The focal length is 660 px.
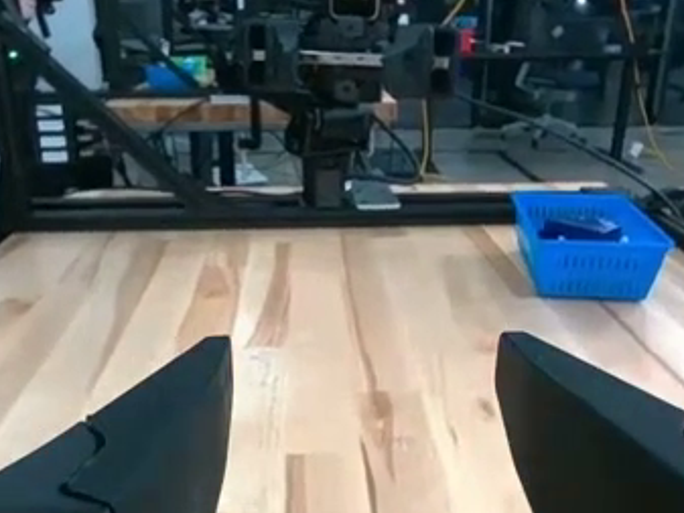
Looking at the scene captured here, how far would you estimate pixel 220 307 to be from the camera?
564mm

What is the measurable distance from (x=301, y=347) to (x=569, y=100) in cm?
439.7

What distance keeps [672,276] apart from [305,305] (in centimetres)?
35.3

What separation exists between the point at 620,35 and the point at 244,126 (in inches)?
136.13

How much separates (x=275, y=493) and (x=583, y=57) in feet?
14.84

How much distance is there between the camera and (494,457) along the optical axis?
38.3 cm

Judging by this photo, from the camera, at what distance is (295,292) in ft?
1.95

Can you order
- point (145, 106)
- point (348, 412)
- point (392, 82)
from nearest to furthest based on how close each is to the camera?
point (348, 412), point (392, 82), point (145, 106)

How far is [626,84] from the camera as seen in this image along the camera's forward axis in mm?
4367

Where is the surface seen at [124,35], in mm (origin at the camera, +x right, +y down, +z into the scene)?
(-662, -672, 1978)

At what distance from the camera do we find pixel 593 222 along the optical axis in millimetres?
658

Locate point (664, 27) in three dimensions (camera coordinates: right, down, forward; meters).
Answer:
(2.129, -1.516, 4.422)

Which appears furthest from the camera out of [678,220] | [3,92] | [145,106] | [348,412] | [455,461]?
[145,106]

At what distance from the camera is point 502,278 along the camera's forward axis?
2.061ft

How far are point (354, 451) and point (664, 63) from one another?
501.5cm

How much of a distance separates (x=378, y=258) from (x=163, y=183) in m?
0.26

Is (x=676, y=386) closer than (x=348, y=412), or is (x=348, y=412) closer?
(x=348, y=412)

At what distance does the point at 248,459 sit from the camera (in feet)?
1.24

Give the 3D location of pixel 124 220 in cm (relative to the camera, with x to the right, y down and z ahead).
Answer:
(-25.0, -4.2, 75.0)

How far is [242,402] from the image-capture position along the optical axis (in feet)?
1.41

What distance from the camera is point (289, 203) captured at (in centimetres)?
78.9

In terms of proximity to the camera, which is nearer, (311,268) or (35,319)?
(35,319)

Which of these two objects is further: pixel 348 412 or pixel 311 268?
pixel 311 268
